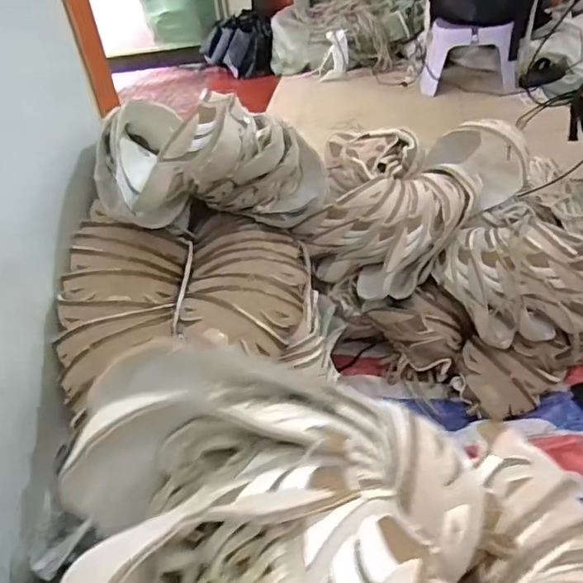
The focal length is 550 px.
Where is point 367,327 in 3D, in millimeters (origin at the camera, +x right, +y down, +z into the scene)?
(139, 66, 1003)

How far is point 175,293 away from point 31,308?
0.198 metres

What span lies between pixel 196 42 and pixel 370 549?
246.6cm

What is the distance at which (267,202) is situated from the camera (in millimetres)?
892

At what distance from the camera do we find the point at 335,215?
0.920m

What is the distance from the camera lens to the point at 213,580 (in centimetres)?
32.9

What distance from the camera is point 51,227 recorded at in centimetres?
79.6

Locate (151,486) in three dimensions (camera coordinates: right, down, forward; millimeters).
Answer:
(-103, 144, 405)

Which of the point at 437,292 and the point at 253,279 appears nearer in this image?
the point at 253,279

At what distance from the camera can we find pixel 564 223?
110.8 cm

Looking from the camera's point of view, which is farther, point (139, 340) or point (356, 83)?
point (356, 83)

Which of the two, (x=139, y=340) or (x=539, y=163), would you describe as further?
(x=539, y=163)

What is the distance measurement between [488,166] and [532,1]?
107.3cm

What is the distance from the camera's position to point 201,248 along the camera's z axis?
87.2 centimetres

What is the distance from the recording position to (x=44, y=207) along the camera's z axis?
2.564 feet

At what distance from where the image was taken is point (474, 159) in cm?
105.7

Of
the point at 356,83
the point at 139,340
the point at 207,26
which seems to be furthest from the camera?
the point at 207,26

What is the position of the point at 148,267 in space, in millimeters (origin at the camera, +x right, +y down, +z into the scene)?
(-213, -36, 816)

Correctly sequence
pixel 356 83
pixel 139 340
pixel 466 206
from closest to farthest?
pixel 139 340 → pixel 466 206 → pixel 356 83

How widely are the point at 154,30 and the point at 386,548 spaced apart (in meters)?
2.645

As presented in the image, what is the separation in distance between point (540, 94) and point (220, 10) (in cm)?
132.1

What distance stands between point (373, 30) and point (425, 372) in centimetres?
158.9

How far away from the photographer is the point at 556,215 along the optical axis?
3.579 feet
